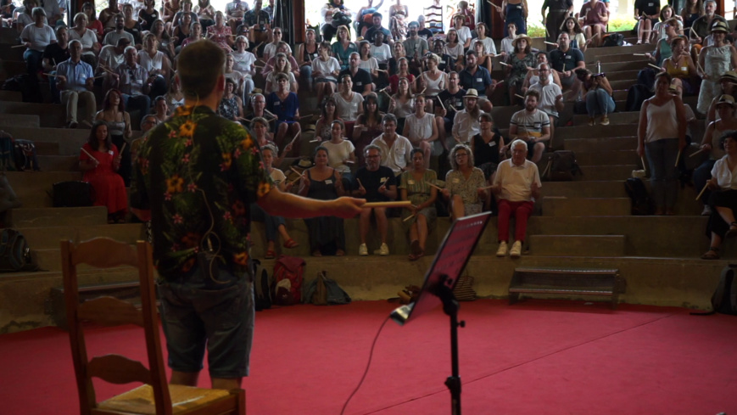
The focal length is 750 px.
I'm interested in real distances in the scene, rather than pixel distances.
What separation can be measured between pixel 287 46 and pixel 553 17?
16.2 feet

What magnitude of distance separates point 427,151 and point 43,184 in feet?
15.0

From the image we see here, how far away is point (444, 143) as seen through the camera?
1027 centimetres

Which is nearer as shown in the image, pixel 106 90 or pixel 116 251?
pixel 116 251

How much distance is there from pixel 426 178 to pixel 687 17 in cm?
733

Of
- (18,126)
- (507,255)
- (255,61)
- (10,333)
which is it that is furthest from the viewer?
(255,61)

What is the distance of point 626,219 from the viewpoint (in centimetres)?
809

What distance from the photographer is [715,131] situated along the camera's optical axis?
27.0 ft

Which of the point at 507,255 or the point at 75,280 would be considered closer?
the point at 75,280

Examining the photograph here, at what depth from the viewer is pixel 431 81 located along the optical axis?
37.5 feet

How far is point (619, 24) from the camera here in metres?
21.8

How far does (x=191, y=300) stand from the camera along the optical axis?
235cm

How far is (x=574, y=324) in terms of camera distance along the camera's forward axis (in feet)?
21.0

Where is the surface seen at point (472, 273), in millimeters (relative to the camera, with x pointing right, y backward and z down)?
(1111, -8039, 704)

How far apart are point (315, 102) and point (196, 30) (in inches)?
90.8

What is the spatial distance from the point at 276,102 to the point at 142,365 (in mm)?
9000

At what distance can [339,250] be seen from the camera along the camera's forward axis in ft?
27.6

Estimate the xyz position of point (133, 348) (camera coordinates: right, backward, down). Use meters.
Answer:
(-1.80, -5.79, 1.08)

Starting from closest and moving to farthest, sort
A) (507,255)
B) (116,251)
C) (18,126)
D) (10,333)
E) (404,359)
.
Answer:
(116,251) → (404,359) → (10,333) → (507,255) → (18,126)

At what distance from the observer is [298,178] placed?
8.78 m

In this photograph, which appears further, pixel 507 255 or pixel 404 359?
pixel 507 255

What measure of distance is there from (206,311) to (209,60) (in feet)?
2.58

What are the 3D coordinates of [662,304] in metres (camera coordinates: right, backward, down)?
(2.85, -7.31, 0.94)
